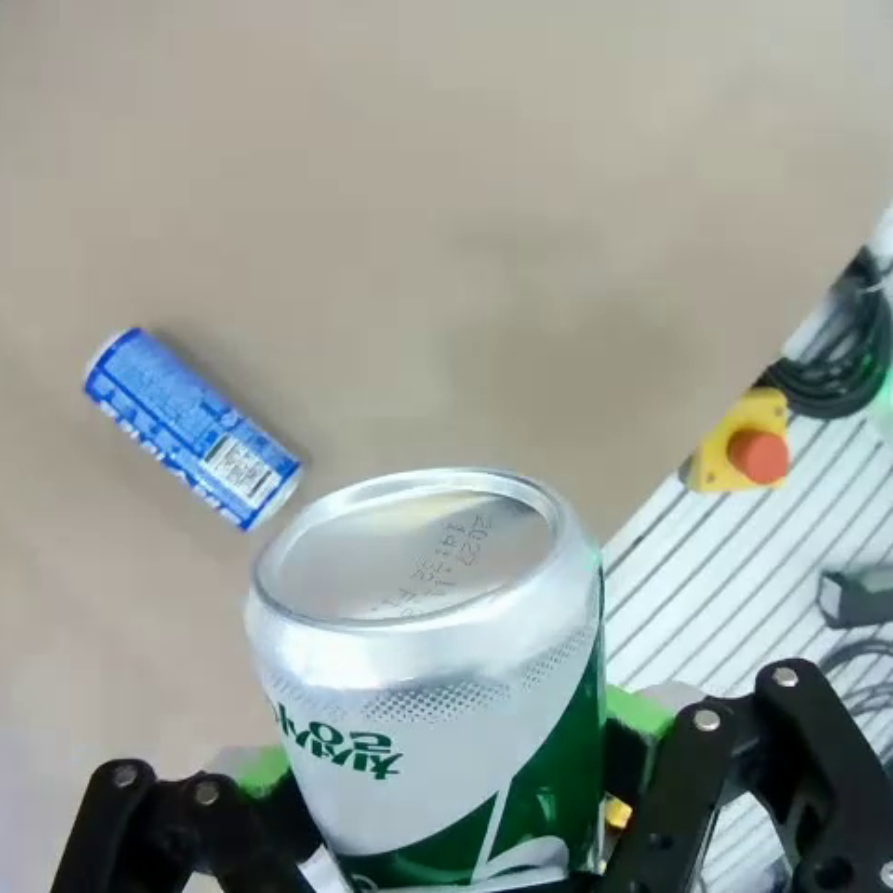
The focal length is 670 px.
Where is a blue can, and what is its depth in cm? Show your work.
Location: (185, 423)
Edge pixels: (162, 462), (221, 393)
Size in the image = √((221 - 162)² + (462 - 393)²) = 91 px
Physical size ≈ 5.2 cm
Distance = focal length × physical size / size in the image = 670 × 5.2 / 91 = 38.3 cm
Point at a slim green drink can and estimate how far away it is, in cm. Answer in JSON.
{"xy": [425, 603], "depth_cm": 8.6}
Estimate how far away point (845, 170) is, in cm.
34.4
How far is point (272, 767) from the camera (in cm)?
10.8
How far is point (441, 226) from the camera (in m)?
0.376
